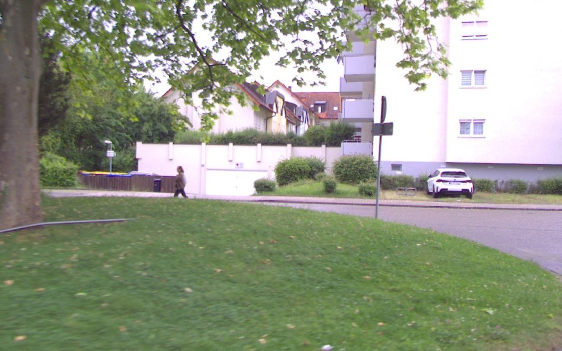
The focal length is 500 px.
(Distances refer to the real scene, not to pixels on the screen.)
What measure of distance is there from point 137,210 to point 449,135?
2507cm

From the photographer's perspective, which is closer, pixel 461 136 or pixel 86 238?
pixel 86 238

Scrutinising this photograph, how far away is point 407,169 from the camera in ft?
103

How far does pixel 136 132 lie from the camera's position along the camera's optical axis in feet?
153

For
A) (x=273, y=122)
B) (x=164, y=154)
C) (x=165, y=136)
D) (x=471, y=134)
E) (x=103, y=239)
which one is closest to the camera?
(x=103, y=239)

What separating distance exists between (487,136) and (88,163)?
31380mm

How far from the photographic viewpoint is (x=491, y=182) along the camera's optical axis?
2918 centimetres

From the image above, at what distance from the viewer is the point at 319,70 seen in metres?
10.9

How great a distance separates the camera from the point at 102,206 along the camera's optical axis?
9756 millimetres

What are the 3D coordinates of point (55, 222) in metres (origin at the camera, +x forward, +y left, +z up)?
(7.12, 3.28, -0.66)

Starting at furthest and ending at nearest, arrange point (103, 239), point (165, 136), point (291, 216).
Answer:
point (165, 136), point (291, 216), point (103, 239)

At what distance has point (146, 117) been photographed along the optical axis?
47027 mm

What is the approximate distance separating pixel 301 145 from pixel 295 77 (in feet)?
89.3

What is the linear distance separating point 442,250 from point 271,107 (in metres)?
51.7

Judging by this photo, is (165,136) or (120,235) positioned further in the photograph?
(165,136)

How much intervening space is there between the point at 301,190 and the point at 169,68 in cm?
1339

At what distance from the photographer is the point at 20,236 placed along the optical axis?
259 inches

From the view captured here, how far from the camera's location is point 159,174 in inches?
1339

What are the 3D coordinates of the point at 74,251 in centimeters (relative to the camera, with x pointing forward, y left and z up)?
(535, 225, -80)

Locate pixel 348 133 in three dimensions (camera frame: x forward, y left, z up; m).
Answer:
(38.21, -5.06, 3.08)

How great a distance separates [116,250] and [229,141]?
3307 cm

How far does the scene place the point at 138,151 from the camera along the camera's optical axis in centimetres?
3980

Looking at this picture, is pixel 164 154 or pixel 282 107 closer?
pixel 164 154
